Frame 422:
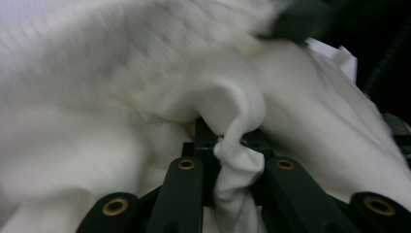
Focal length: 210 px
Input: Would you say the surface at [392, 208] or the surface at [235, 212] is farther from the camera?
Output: the surface at [235, 212]
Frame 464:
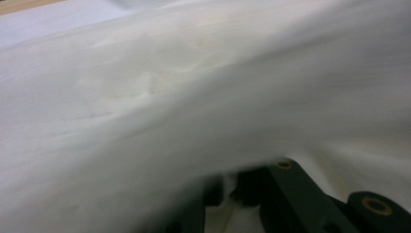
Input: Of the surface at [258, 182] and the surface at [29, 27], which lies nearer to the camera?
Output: the surface at [258, 182]
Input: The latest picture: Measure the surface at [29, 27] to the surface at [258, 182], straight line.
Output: 33.5 centimetres
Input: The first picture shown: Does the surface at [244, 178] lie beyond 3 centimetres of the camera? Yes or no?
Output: yes
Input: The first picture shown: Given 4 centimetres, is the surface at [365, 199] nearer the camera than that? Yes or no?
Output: no
